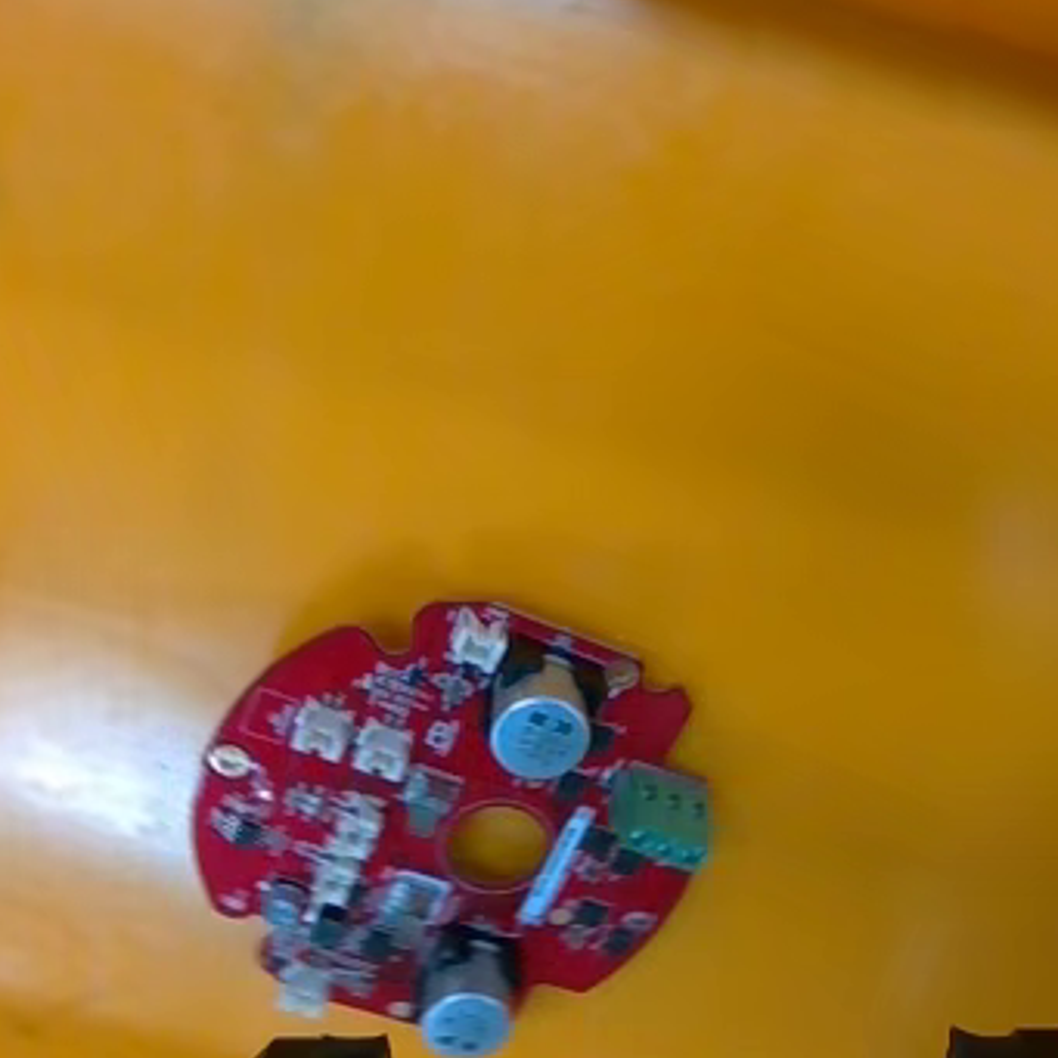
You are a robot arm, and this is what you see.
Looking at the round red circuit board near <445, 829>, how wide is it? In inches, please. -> About 3.6 in across.
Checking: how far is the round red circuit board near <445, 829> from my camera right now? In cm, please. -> About 22.1 cm.
